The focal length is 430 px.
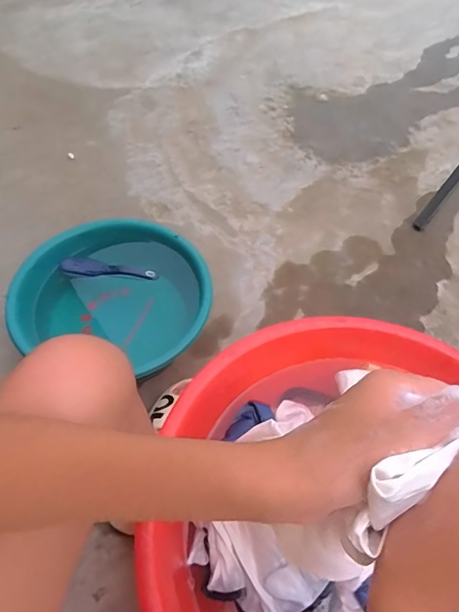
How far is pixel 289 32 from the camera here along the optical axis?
1.57 metres

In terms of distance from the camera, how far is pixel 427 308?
3.070 ft

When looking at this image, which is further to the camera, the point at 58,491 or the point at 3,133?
the point at 3,133

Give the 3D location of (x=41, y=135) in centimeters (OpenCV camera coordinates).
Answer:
(-53.8, -48.5, 122.2)

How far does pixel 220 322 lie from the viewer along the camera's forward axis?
0.88 metres

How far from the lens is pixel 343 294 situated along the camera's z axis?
936 millimetres

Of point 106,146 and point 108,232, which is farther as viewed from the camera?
point 106,146

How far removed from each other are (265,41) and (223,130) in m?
0.52

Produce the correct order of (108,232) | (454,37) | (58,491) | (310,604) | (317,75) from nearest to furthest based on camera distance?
(58,491), (310,604), (108,232), (317,75), (454,37)

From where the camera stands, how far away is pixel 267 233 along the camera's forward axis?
1.05m

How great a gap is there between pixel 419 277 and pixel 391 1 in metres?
1.46

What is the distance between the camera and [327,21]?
1.65 m

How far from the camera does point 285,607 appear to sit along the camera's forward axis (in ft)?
1.81

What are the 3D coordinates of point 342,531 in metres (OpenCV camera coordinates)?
(0.073, 0.146, 0.277)

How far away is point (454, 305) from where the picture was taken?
3.086 feet

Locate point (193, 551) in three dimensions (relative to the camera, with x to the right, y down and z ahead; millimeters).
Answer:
(-49, 336, 587)

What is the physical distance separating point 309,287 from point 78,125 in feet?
2.86

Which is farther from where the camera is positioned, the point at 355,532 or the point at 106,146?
the point at 106,146

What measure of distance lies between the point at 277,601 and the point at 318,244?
726 millimetres

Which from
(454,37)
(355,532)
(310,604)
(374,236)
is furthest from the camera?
(454,37)

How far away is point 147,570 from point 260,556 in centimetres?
15.6

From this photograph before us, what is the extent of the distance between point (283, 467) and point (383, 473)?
0.04 meters

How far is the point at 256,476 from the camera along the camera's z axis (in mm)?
203
